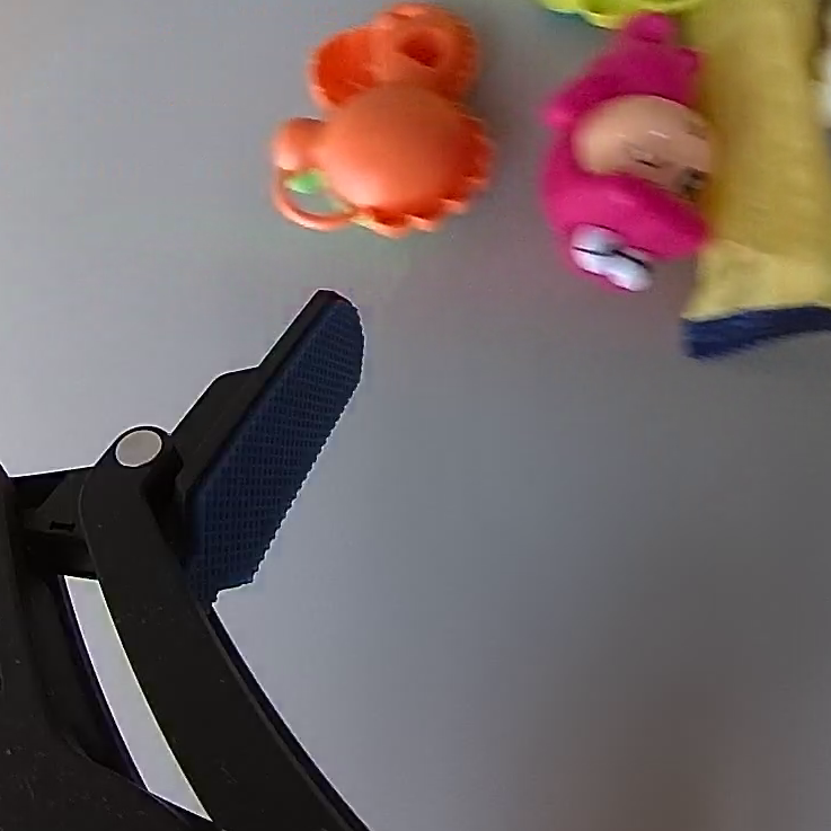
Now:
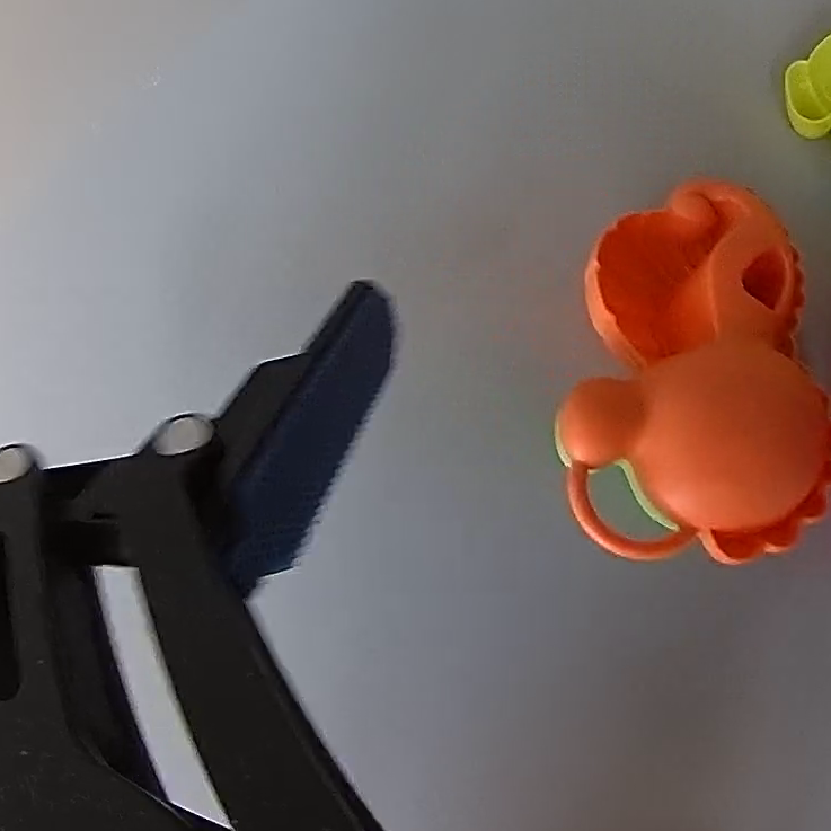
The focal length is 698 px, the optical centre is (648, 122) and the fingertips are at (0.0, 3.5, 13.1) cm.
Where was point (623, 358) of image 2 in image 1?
[333, 116]
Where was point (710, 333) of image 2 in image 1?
[378, 83]
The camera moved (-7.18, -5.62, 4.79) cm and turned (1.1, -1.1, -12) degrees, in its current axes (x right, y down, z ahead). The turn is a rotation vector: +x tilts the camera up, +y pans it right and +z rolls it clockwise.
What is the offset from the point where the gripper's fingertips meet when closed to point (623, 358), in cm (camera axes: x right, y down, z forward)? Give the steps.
In image 1: (333, 116)
Lens distortion: large, but it has little effect on this depth
Corrected for the turn = (333, 116) rotated by (-1.1, 1.1, 12) degrees = (356, 66)
Disparity in y = 66 - 358 = -292 px
Pixels from centre = 66 - 122 = -56 px
Depth = (focal length · move down - pixels from centre · move ahead) / disparity = (698 · (-5.62) - (-56) · 4.79) / (-292) = (-3922.76 - (-268.24)) / (-292) = -3654.52 / (-292) = 12.5 cm
Right of the camera ≈ -0.5 cm
Down from the camera ≈ 4.4 cm
From the fingertips = (right, down, depth) - fingertips = (-0.5, 4.4, 12.5) - (0.0, 3.5, 13.1) = (-0.5, 0.9, -0.6) cm
Between the fingers? yes
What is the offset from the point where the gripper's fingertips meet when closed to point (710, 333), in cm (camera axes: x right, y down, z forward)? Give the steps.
In image 1: (378, 83)
Lens distortion: small
Corrected for the turn = (378, 83) rotated by (-1.1, 1.1, 12) degrees = (406, 43)
Disparity in x = 406 - 710 = -304 px
Pixels from centre = 406 - 648 = -242 px
Depth = (focal length · move right - pixels from centre · move ahead) / disparity = (698 · (-7.18) - (-242) · 4.79) / (-304) = (-5011.64 - (-1159.18)) / (-304) = -3852.46 / (-304) = 12.7 cm
Right of the camera ≈ 1.2 cm
Down from the camera ≈ 4.0 cm
From the fingertips = (right, down, depth) - fingertips = (1.2, 4.0, 12.7) - (0.0, 3.5, 13.1) = (1.2, 0.5, -0.4) cm
Between the fingers? yes
